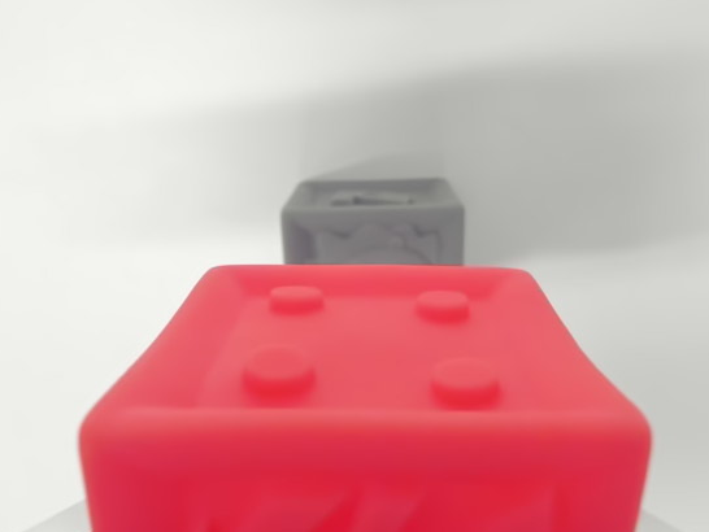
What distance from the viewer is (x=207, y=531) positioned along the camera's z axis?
6.8 cm

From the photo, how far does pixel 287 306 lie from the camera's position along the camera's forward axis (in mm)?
89

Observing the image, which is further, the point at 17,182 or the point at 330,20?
the point at 17,182

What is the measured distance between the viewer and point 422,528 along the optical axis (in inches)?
2.66

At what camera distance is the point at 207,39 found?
23.3 centimetres

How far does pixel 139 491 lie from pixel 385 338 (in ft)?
0.108

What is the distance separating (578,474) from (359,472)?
22 mm

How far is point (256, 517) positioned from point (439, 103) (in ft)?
0.627

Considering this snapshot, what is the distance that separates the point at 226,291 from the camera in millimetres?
95

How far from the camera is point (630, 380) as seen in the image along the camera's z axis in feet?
0.849

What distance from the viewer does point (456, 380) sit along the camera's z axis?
0.069 metres

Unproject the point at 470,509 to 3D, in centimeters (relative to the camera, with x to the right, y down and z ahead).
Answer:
(1.2, 2.5, 6.7)

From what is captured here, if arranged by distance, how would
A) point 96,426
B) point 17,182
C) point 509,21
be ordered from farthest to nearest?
point 17,182
point 509,21
point 96,426

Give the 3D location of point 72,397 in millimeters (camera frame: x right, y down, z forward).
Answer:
(-115, 54, 274)

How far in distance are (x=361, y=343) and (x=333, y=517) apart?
0.021m

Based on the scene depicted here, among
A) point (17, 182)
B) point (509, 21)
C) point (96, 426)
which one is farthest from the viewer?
point (17, 182)

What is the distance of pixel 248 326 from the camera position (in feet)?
0.279

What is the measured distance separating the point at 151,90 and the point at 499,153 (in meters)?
0.126

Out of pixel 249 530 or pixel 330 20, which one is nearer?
pixel 249 530

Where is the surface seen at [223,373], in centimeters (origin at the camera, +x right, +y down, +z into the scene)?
(-1.4, 1.2, 7.3)

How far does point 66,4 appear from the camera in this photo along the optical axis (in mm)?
232

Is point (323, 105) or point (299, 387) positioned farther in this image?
point (323, 105)

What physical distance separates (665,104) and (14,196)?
0.238 meters
